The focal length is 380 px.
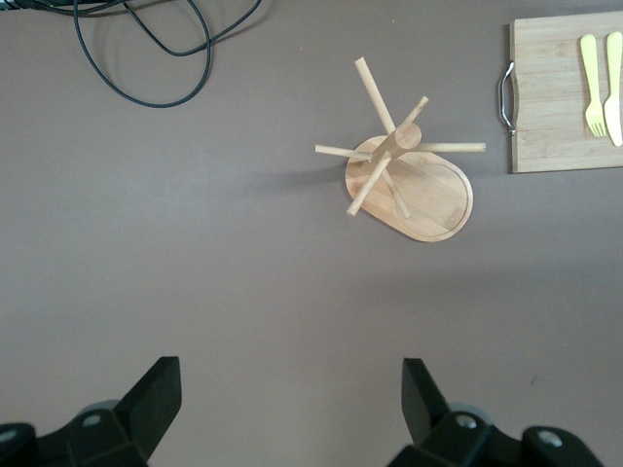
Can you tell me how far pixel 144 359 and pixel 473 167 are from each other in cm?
65.6

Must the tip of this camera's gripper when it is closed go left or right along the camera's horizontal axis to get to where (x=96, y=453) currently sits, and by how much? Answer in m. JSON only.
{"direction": "left", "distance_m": 0.040}

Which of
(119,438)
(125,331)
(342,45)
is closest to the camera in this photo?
(119,438)

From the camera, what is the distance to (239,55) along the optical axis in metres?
0.617

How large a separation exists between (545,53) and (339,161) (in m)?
0.365

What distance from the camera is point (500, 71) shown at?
60.9cm

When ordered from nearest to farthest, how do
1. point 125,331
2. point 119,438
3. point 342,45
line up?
point 119,438 < point 342,45 < point 125,331

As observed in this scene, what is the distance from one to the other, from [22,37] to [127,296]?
0.462 metres

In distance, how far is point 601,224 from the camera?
2.058ft

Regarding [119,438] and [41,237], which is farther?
[41,237]

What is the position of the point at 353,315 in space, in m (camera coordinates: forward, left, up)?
(0.650, -0.068, -0.134)

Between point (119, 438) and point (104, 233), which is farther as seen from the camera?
point (104, 233)

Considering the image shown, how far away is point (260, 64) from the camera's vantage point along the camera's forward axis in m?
0.618

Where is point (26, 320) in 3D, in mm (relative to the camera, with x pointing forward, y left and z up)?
(661, 509, -147)

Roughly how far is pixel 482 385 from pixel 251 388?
15.94 inches

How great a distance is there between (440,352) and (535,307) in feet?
0.589

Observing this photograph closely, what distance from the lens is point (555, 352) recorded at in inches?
25.48

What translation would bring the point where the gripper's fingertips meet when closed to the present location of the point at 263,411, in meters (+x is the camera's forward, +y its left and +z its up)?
(0.504, 0.081, -0.246)

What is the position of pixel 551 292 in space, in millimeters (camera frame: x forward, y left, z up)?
(639, -404, -93)

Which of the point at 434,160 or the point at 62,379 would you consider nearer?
the point at 434,160

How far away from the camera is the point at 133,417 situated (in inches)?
4.51

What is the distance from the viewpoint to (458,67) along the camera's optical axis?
0.611 meters

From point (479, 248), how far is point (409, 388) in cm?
55.2

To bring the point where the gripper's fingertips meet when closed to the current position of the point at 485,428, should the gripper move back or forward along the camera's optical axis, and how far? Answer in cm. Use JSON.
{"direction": "back", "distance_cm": 6.2}

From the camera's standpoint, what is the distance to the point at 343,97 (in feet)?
2.032

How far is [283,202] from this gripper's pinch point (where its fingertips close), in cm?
48.9

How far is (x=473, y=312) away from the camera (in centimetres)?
64.5
